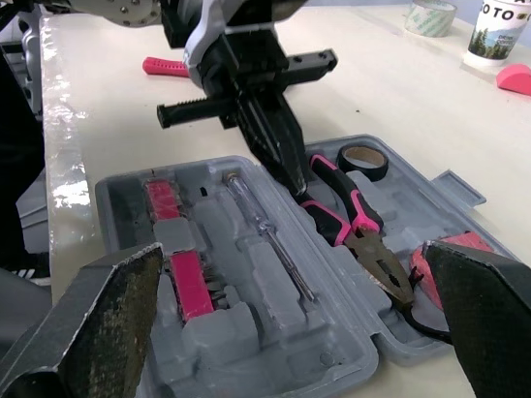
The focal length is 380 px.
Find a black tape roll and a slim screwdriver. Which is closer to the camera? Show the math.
Black tape roll: pixel (363, 157), depth ≈ 32.3 cm
Slim screwdriver: pixel (267, 232), depth ≈ 25.5 cm
Compare the depths: 25.5 < 32.3
Answer: slim screwdriver
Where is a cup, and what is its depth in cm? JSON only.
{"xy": [505, 28], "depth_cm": 51.6}
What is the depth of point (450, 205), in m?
0.28
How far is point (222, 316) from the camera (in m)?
0.20
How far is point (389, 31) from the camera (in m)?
0.66
